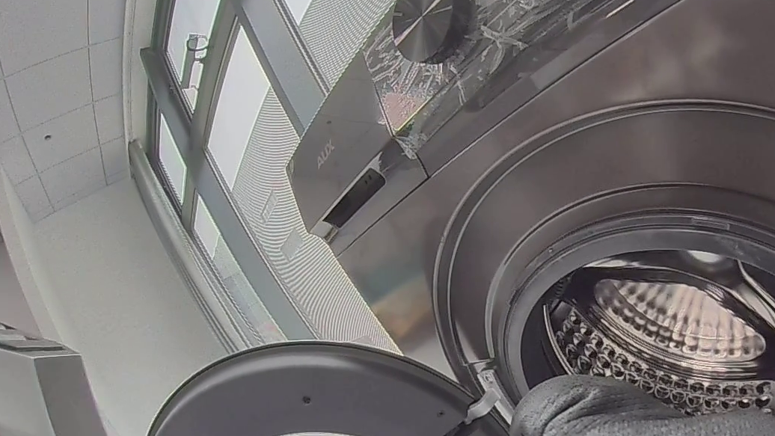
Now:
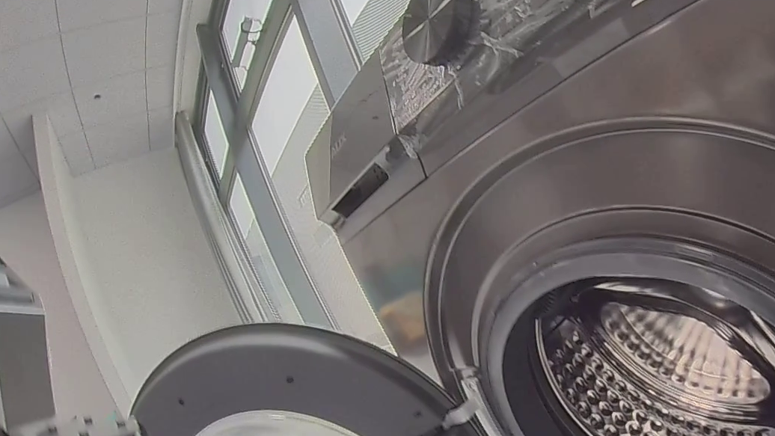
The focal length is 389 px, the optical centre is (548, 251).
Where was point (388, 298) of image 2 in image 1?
[392, 302]
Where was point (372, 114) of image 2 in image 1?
[360, 118]
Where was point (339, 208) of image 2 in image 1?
[331, 218]
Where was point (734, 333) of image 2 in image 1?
[727, 294]
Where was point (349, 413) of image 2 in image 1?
[372, 424]
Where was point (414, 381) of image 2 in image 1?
[433, 381]
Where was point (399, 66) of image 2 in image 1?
[389, 67]
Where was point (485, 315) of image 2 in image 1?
[500, 307]
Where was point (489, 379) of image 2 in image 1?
[508, 369]
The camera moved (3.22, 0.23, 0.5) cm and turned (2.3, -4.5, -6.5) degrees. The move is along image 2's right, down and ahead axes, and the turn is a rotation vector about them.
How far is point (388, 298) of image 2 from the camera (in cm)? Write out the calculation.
Match in image 1: (392, 302)
Lens distortion: small
With the camera's turn undone = (392, 302) rotated by (-2.3, 4.5, 6.5) degrees = (420, 300)
Disparity in x = 420 - 388 = 32 px
Pixels from centre = 420 - 548 = -128 px
Depth = (focal length × move right - pixels from centre × move ahead) / disparity = (389 × 3.22 - (-128) × 0.5) / 32 = (1252.58 - (-64)) / 32 = 1316.58 / 32 = 41.1 cm
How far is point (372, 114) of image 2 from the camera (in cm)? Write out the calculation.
Match in image 1: (360, 118)
Lens distortion: too large to triangulate
Depth ≈ 30.0 cm
